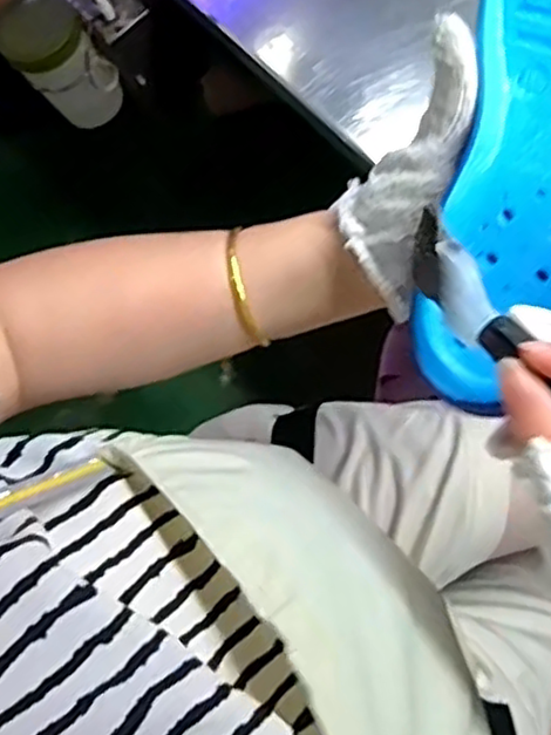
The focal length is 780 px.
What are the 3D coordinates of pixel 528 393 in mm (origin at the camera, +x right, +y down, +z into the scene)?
(90, 9, 274)

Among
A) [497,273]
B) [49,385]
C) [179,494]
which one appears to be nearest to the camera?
[179,494]

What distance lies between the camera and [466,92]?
30.5 cm

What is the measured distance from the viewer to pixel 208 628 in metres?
0.28

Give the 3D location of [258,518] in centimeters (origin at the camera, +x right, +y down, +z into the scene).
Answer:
(-0.5, 5.4, 29.7)

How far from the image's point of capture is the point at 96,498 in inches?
11.31

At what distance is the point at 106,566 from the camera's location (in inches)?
10.74

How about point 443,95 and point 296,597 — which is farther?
point 443,95

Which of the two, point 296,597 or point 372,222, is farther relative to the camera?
point 372,222

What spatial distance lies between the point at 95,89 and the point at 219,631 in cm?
62.1

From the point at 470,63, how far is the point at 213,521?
20.4cm

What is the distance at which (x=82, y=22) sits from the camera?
2.331 feet

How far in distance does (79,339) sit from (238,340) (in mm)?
77

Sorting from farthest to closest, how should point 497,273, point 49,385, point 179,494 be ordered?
point 49,385 > point 497,273 > point 179,494

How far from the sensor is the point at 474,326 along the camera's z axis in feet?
0.98

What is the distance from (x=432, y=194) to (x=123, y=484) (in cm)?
17.1

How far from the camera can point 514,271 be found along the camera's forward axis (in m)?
0.32

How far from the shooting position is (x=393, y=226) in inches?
13.44

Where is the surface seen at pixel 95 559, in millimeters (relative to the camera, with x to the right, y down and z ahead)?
(-58, 61, 273)

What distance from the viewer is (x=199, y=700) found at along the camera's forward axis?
222 millimetres

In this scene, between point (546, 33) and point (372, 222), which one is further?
point (372, 222)

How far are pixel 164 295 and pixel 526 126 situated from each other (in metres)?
0.19

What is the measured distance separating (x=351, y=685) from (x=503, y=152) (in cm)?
21.1
